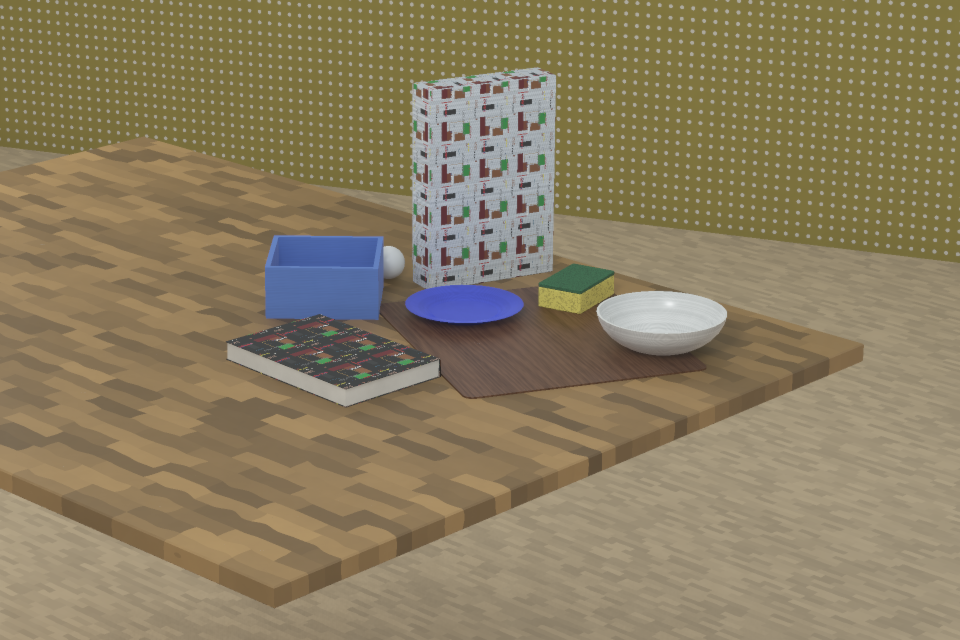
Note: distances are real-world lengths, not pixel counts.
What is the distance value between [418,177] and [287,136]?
11.397ft

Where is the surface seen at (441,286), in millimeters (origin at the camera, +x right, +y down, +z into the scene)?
(-56, -49, 3990)

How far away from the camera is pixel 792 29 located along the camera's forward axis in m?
6.810

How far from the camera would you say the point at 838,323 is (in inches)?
251.78

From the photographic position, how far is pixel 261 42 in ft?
24.187

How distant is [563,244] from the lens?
22.818 ft

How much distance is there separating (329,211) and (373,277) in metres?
0.540

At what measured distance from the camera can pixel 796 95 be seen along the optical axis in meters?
6.859

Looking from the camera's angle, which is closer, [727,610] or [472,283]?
[472,283]

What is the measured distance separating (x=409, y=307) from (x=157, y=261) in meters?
0.468

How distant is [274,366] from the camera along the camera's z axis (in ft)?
12.033

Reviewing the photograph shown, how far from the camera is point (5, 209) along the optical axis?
439.8 centimetres

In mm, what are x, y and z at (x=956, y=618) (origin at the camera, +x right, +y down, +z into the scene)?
(854, 535, 4887)

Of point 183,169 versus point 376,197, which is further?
point 376,197

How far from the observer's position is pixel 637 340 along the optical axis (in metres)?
3.717

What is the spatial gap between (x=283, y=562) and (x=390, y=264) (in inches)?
39.78

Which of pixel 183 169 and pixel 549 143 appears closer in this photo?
pixel 549 143
